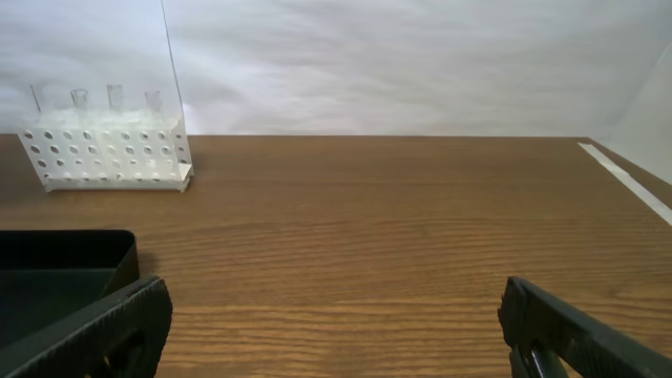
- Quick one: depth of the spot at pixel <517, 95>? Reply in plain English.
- The distance from the camera to the spot at pixel <517, 95> is 24.3 inches.
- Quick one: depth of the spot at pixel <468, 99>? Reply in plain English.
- In camera coordinates, the spot at pixel <468, 99> has a depth of 24.2 inches.
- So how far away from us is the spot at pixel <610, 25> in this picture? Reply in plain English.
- Along the camera's viewing axis, the spot at pixel <610, 25> is 22.1 inches out.
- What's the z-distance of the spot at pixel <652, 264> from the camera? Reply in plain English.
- The spot at pixel <652, 264> is at a depth of 14.5 inches.
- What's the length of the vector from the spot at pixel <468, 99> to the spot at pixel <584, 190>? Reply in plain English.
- The actual distance between the spot at pixel <468, 99> and the spot at pixel <584, 190> is close to 9.4 inches.
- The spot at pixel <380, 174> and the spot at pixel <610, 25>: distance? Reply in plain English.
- The estimated distance from the spot at pixel <610, 25> to the spot at pixel <380, 174> is 18.2 inches.
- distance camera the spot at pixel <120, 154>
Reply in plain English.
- The spot at pixel <120, 154> sits 16.6 inches from the camera.
